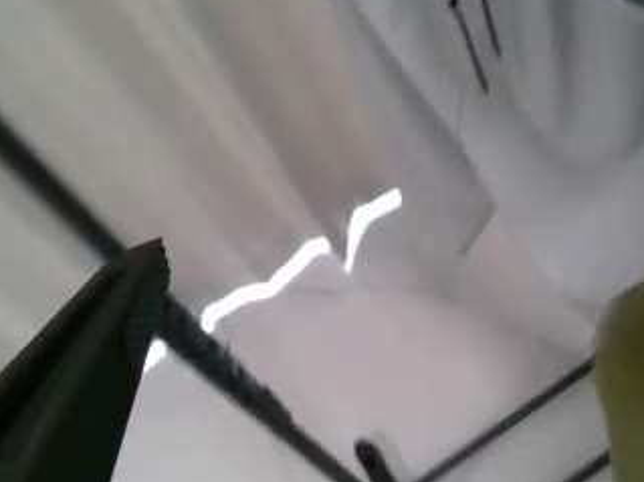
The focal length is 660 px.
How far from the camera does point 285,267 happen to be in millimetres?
1528

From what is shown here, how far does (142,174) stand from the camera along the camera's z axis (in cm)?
125.9

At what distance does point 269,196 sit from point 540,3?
977mm

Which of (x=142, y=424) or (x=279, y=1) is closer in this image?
(x=279, y=1)

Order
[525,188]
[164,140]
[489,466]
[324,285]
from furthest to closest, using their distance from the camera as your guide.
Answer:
[324,285] → [164,140] → [489,466] → [525,188]

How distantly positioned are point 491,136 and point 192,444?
0.979m

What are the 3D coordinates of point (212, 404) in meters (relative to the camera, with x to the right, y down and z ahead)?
(-0.226, 0.345, 1.369)

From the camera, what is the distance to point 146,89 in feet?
3.833

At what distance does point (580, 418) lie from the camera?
3.366 ft

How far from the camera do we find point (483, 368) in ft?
3.824

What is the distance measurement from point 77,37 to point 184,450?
799mm

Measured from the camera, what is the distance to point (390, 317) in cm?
133.4

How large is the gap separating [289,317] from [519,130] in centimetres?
93.6

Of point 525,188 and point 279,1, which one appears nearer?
point 525,188

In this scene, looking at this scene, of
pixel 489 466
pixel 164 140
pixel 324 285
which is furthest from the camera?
pixel 324 285

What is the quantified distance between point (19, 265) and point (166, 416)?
433 millimetres

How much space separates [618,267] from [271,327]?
0.958 metres

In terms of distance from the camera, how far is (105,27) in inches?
42.68

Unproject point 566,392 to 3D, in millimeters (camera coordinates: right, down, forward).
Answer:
(413, 256, 1061)

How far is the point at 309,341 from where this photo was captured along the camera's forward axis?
138.3 centimetres

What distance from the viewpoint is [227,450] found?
1.283 metres

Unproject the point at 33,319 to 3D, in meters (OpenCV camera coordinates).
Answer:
(-0.569, 0.158, 1.319)

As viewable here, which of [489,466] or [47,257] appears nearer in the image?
[489,466]
